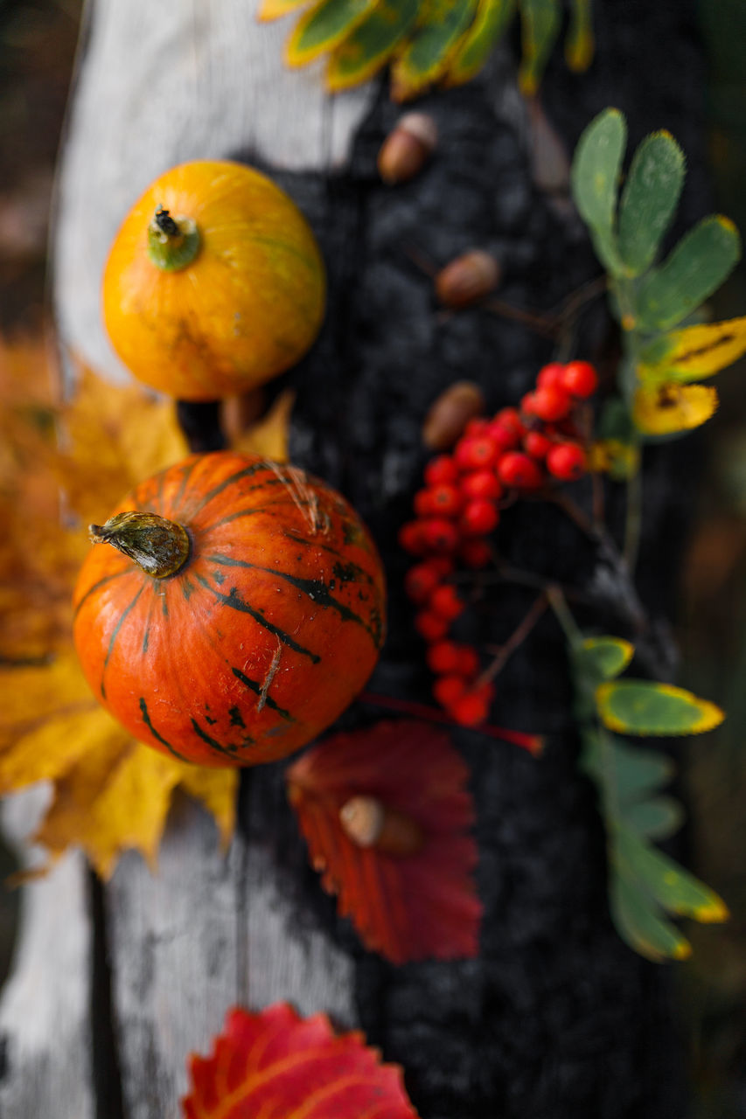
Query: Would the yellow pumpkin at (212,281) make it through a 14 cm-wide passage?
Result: Yes.
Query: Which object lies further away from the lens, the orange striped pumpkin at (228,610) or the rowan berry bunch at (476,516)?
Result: The rowan berry bunch.
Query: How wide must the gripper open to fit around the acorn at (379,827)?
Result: 1.1 cm.
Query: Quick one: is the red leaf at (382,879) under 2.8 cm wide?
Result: No.
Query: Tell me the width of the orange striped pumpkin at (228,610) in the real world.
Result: 7.1 cm.
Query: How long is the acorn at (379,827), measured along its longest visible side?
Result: 2.4 cm.
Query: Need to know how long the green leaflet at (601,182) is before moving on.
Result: 3.8 cm.
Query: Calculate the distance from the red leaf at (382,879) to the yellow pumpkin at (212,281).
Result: 16.3 cm.
